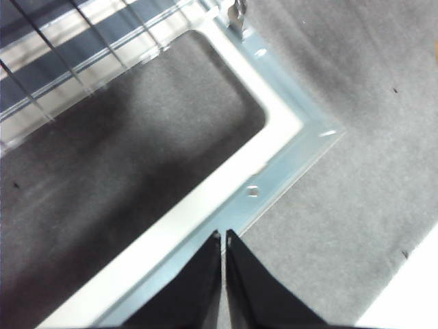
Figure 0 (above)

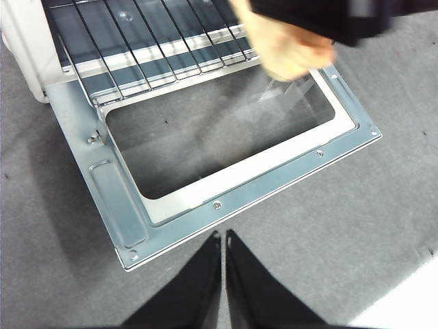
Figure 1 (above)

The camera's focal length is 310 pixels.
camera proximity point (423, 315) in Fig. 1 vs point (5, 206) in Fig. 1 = Point (5, 206) in Fig. 1
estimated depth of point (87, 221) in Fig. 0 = 0.22 m
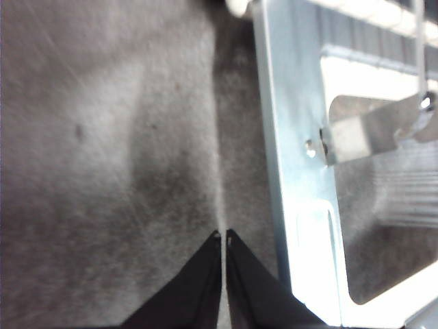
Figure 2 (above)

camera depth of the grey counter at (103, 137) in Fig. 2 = 0.11 m
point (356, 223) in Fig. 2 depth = 0.19 m
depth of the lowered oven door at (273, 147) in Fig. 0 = 0.23 m
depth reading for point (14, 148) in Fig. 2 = 0.10 m
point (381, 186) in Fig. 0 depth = 0.30 m
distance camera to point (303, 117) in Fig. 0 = 0.24 m
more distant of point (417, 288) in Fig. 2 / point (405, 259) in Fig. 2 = Point (405, 259) in Fig. 2
